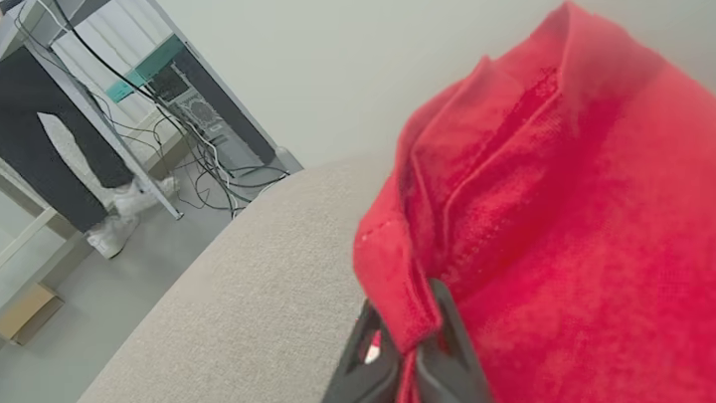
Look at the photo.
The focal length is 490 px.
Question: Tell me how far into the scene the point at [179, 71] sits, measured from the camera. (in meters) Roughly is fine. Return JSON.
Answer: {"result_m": 1.43}

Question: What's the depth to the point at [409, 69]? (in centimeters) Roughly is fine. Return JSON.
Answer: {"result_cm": 72}

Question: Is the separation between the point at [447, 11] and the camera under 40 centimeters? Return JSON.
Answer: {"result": false}

